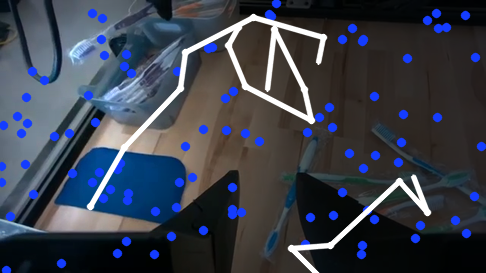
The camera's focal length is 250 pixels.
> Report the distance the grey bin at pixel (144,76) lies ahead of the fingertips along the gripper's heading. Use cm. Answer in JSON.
{"value_cm": 33.9}
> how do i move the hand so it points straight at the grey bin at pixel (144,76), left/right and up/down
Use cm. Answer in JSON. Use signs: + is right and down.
{"right_cm": -18.5, "down_cm": -1.3}
